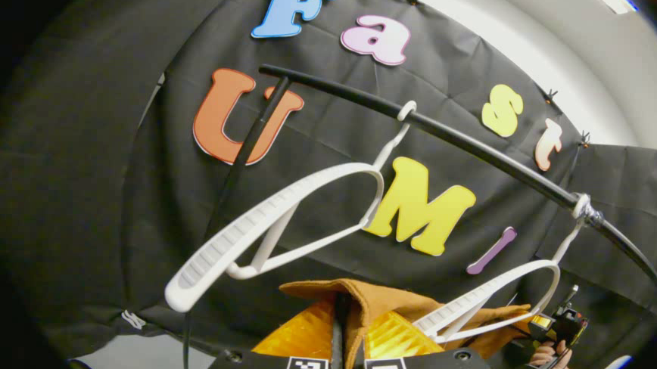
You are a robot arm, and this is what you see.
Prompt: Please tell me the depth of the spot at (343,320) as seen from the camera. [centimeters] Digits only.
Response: 10.4

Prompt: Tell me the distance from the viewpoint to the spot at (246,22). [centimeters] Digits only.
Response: 57.2

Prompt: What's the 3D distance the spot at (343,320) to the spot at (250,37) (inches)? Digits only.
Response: 32.0

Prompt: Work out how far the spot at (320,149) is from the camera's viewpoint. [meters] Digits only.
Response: 0.632

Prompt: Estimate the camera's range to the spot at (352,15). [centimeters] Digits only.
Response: 60.5

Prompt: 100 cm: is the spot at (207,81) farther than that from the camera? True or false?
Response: false

